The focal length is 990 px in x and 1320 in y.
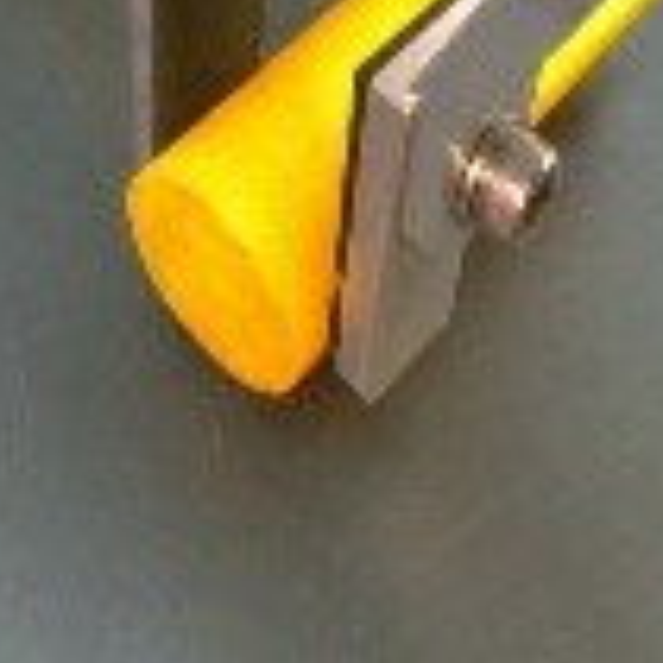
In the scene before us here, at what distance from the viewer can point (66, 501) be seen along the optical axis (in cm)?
14.1

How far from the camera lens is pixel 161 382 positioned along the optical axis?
6.06 inches

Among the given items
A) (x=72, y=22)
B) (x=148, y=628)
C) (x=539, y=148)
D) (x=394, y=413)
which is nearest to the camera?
(x=539, y=148)

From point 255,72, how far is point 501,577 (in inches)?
2.64

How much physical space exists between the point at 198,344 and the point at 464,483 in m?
0.045

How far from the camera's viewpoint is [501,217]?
0.364ft

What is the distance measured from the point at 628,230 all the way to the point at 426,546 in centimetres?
6.4

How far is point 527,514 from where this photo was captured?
0.489ft

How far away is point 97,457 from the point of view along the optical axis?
146 millimetres

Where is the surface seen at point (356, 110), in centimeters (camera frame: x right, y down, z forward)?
(0.3, -1.9, 11.5)

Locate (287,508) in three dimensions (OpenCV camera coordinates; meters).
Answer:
(-0.007, 0.020, 0.145)

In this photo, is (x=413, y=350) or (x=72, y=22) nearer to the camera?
(x=413, y=350)

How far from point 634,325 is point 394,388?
4.2 centimetres

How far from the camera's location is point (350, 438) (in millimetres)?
152

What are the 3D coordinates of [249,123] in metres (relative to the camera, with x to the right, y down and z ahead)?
(-0.012, -0.021, 0.139)

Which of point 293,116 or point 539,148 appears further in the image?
point 293,116

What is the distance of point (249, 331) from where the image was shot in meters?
0.134

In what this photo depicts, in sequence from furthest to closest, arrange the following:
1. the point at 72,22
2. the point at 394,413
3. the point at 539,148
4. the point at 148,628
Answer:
the point at 72,22
the point at 394,413
the point at 148,628
the point at 539,148

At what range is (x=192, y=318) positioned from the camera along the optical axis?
144 millimetres

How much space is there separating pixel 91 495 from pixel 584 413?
0.252 feet

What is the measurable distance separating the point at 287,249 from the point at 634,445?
6.2 centimetres

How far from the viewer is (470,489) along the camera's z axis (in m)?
0.150

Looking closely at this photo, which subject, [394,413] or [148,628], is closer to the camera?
[148,628]
